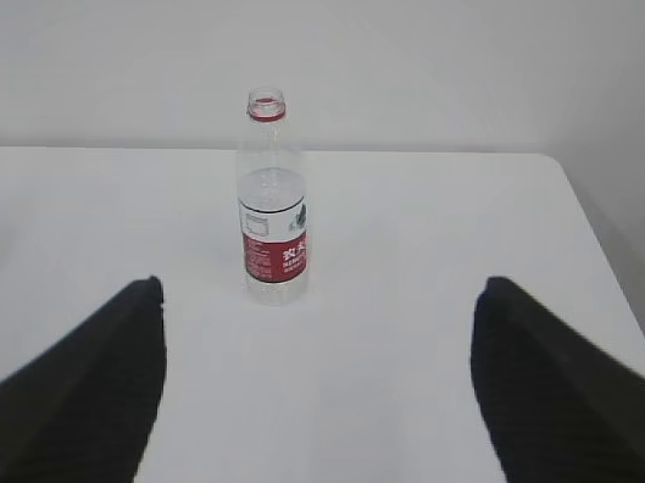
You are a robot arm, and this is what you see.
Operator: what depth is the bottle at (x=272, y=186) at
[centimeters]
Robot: 51.1 centimeters
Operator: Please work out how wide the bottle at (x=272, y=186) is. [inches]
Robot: 2.3 inches
